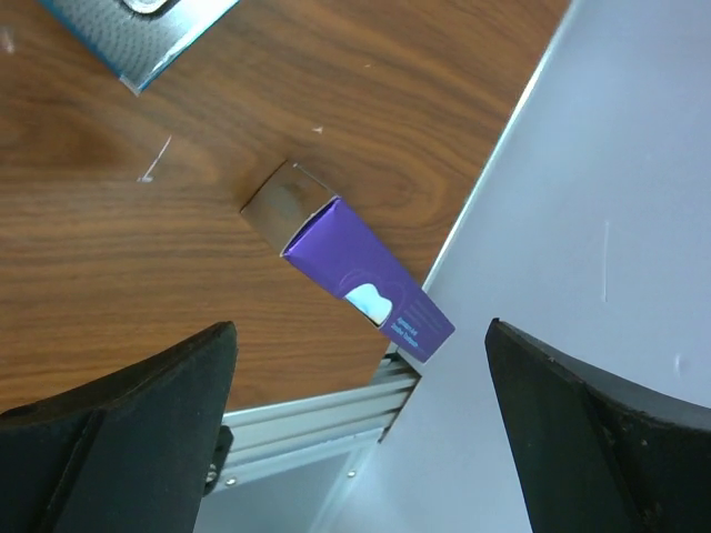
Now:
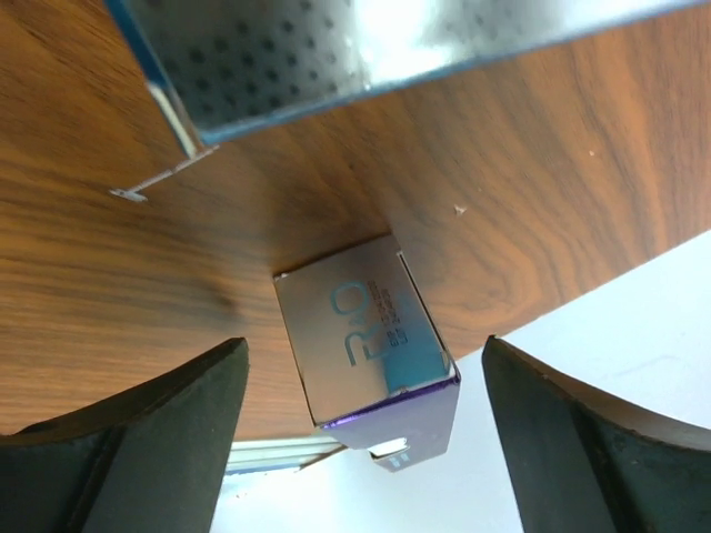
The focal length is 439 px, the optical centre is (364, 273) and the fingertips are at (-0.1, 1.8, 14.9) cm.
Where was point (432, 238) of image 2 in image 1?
[316, 154]
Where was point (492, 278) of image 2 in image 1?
[388, 174]
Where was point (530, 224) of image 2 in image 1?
[376, 124]
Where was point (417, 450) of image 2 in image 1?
[416, 321]
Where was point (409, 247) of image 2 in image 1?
[307, 165]
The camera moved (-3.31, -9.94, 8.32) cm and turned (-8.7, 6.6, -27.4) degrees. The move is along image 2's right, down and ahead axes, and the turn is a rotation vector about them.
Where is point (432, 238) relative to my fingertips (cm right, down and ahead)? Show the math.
Same point in image 1: (316, 154)
Lens distortion: small
With the camera's turn undone = (316, 154) rotated by (8.7, -6.6, 27.4) degrees = (343, 57)
Disparity in y = 57 − 238 = -181 px
Pixels from centre = 57 − 273 = -216 px
Depth = (focal length × move down − pixels from centre × move ahead) / disparity = (439 × (-9.94) − (-216) × 8.32) / (-181) = (-4363.66 − (-1797.12)) / (-181) = -2566.54 / (-181) = 14.2 cm
Right of the camera = (x − centre x) × depth / focal length = (432 − 364) × 14.2 / 439 = 2.2 cm
Down from the camera = (y − centre y) × depth / focal length = (238 − 273) × 14.2 / 439 = -1.1 cm
From the fingertips = (right, down, depth) − fingertips = (2.2, -1.1, 14.2) − (-0.1, 1.8, 14.9) = (2.3, -2.9, -0.7) cm
Between the fingers? no
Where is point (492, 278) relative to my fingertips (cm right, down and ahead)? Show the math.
Same point in image 1: (388, 174)
Lens distortion: small
With the camera's turn undone = (388, 174) rotated by (8.7, -6.6, 27.4) degrees = (400, 116)
Disparity in y = 116 − 278 = -162 px
Pixels from centre = 116 − 273 = -157 px
Depth = (focal length × move down − pixels from centre × move ahead) / disparity = (439 × (-9.94) − (-157) × 8.32) / (-162) = (-4363.66 − (-1306.24)) / (-162) = -3057.42 / (-162) = 18.9 cm
Right of the camera = (x − centre x) × depth / focal length = (492 − 364) × 18.9 / 439 = 5.5 cm
Down from the camera = (y − centre y) × depth / focal length = (278 − 273) × 18.9 / 439 = 0.2 cm
From the fingertips = (right, down, depth) − fingertips = (5.5, 0.2, 18.9) − (-0.1, 1.8, 14.9) = (5.6, -1.6, 4.0) cm
Between the fingers? no
